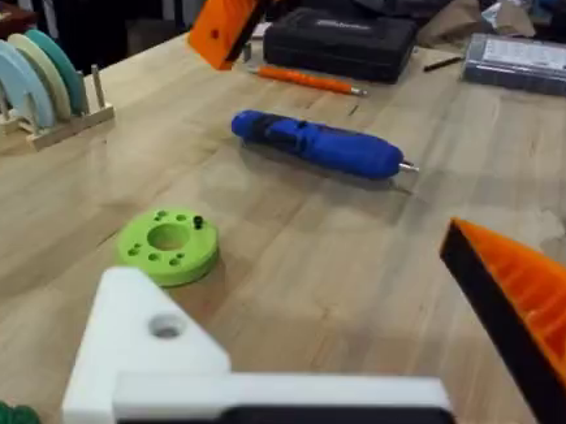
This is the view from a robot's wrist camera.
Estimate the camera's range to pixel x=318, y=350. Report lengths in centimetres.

Pixel x=318, y=350 has a depth from the camera of 35.3 cm.

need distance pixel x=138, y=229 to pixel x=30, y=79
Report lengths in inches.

The Euclidean distance from pixel x=138, y=229 to pixel x=30, y=79 measures 10.0 in.

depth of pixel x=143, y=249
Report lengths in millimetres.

The z-distance from the camera to pixel x=143, y=249 is 396 mm.

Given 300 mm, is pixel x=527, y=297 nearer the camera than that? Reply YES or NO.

YES.

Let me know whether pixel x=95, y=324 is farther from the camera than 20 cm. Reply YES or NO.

NO.

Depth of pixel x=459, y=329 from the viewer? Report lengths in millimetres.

From where the picture was taken, pixel x=459, y=329 is about 382 mm away.

